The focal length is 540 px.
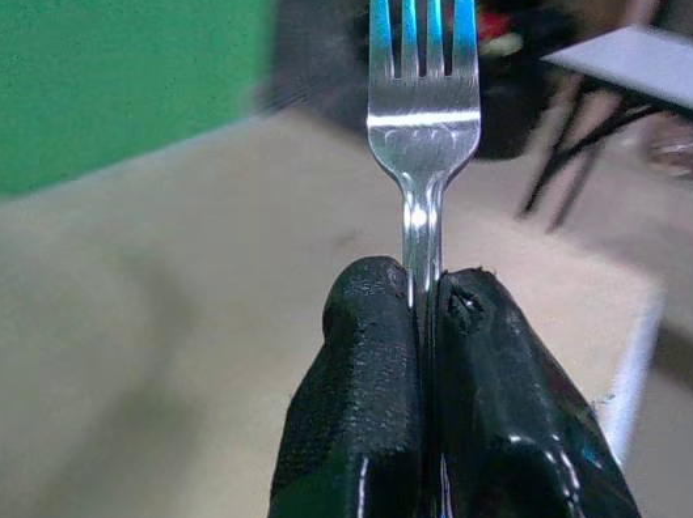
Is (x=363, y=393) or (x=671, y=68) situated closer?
(x=363, y=393)

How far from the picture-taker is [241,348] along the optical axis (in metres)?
0.278

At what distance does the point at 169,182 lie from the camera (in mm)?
390

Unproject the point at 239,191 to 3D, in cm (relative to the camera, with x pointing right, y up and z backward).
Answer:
(-7.8, 4.9, -39.5)

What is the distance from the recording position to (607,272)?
365mm

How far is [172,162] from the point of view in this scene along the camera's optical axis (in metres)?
0.410

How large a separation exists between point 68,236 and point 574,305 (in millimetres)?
315

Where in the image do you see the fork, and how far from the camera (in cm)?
[423, 101], 12.0 cm

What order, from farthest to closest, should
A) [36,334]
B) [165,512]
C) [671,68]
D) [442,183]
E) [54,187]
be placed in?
[671,68], [54,187], [36,334], [165,512], [442,183]

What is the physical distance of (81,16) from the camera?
0.318 metres

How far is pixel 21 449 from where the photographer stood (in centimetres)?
22.4

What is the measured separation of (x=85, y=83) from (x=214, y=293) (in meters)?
0.157

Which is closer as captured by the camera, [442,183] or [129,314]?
[442,183]

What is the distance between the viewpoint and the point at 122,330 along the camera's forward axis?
10.96 inches

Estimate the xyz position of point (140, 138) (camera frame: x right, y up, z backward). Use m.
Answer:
(-0.148, 0.087, -0.392)

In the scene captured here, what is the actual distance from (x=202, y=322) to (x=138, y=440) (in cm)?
7.2

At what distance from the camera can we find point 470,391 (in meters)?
0.065

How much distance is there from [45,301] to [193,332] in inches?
3.11
